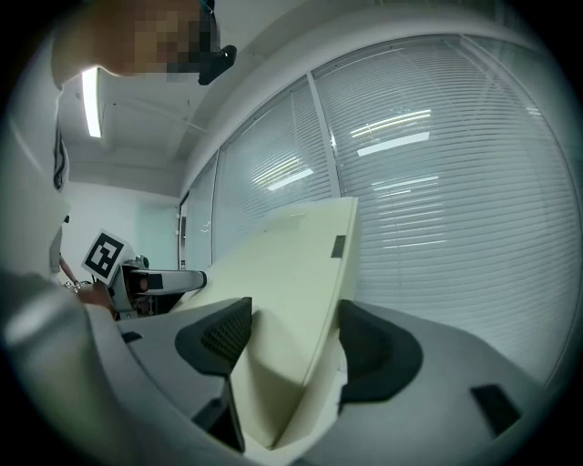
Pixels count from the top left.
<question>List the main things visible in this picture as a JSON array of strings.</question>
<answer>["gripper jaws", "cream-colored flat object", "windows with blinds", "black and white square marker", "ceiling light", "person"]</answer>
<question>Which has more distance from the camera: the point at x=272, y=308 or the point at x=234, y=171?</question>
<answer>The point at x=234, y=171 lies farther out.</answer>
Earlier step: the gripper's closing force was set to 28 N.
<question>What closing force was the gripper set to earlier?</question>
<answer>28 N</answer>
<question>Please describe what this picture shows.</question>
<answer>A wide-angle view shows a gripper with black fingertips around a flat cream-colored object, with blind-covered windows behind it and part of a person and a square marker on the left.</answer>
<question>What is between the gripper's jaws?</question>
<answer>A flat, cream-colored object</answer>
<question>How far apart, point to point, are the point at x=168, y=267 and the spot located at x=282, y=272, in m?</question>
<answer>My estimate is 3.186 m.</answer>
